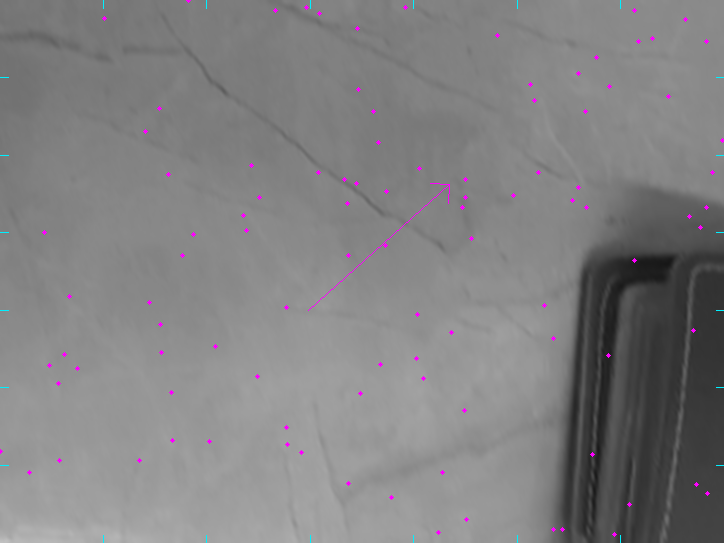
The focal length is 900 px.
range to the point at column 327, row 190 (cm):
16.1
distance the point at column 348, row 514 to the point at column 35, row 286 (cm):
7.4
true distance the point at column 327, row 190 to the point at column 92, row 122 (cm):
4.2
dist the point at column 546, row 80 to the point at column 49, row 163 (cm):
9.3
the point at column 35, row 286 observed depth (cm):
14.1
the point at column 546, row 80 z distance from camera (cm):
17.7
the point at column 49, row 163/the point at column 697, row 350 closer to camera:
point at column 49, row 163
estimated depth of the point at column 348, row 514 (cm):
17.2
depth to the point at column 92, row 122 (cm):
14.2
